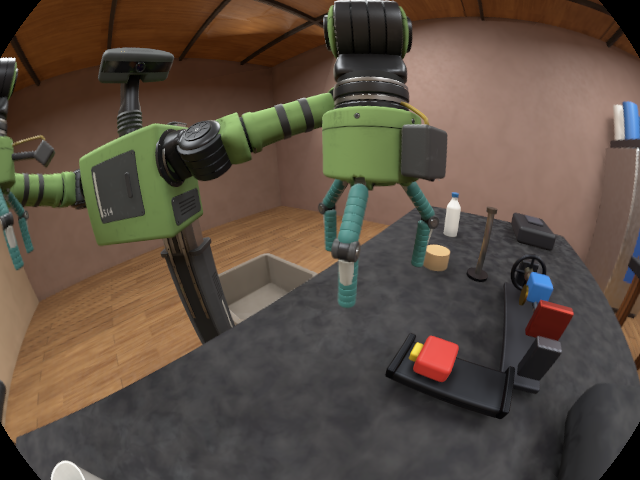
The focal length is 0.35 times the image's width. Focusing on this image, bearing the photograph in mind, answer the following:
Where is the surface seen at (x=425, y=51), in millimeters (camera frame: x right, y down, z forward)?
(1378, -2462, 1918)

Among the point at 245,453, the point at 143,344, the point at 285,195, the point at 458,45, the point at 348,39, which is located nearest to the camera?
the point at 348,39

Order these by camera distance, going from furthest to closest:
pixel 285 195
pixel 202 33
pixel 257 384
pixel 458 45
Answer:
pixel 285 195, pixel 202 33, pixel 458 45, pixel 257 384

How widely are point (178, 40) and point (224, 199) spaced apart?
9.437ft

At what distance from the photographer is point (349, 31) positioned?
11.3 centimetres

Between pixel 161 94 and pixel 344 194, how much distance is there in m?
3.50

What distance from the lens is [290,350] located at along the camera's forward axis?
37.2cm

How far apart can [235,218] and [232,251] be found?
151.1 cm

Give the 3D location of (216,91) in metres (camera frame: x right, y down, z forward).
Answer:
(-1.809, -2.595, 2.976)

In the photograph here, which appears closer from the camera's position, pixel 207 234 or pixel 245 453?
pixel 245 453

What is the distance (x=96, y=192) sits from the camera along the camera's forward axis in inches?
11.90

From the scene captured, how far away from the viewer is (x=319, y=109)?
354 millimetres

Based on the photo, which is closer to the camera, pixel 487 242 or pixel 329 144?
pixel 329 144

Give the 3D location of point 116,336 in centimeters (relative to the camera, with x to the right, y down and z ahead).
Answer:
(-170.4, 80.8, 117.1)

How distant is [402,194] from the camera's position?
9.721 ft

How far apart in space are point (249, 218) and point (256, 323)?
12.534 ft

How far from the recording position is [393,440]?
0.651 feet

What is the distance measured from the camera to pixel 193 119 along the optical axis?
2.86 metres

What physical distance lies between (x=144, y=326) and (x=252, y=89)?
4.23 metres

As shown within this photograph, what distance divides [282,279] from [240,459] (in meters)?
1.65

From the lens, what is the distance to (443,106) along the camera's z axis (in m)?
2.13

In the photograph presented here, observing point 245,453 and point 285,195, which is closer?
point 245,453

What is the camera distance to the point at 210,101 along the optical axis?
2966mm
